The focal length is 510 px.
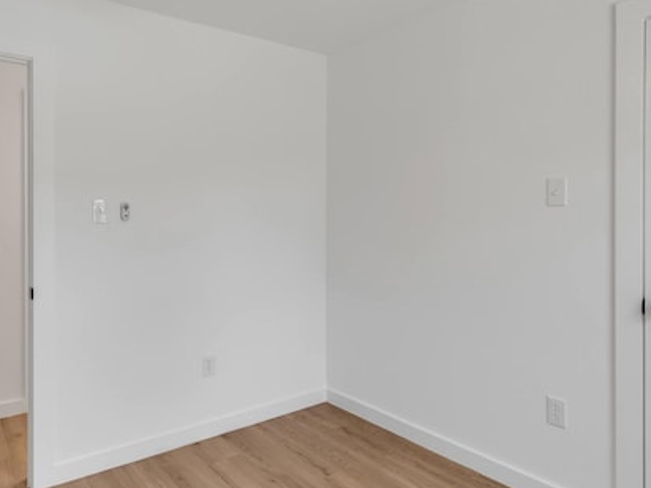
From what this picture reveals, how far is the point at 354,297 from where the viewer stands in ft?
10.5

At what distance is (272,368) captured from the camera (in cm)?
322

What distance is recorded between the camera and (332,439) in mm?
2903

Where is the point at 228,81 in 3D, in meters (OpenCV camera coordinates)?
(-0.56, -0.95, 2.93)

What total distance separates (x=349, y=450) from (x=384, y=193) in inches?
56.4

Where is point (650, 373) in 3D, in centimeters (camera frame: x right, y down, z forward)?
(121, 48, 186)

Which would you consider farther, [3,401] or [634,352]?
[3,401]

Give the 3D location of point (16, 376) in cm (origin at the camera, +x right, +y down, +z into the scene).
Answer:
(-196, 84, 336)

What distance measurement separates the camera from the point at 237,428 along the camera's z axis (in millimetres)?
3060

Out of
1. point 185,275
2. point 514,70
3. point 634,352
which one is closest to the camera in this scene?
point 634,352

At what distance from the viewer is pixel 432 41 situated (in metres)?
2.59

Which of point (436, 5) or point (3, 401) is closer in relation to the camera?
point (436, 5)

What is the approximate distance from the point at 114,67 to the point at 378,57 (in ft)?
4.72

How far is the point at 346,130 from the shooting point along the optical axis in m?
3.20

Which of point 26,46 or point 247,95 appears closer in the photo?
point 26,46

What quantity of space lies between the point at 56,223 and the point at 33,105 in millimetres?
547

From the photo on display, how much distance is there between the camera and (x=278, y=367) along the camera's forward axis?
325cm

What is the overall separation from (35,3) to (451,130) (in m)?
2.03

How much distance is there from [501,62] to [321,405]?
2370mm

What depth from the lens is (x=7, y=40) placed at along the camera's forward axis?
7.34ft

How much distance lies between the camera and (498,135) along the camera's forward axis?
2.31 m

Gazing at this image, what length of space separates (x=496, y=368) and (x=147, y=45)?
240 cm

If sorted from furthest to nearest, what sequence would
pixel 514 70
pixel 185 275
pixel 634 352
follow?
pixel 185 275 > pixel 514 70 > pixel 634 352
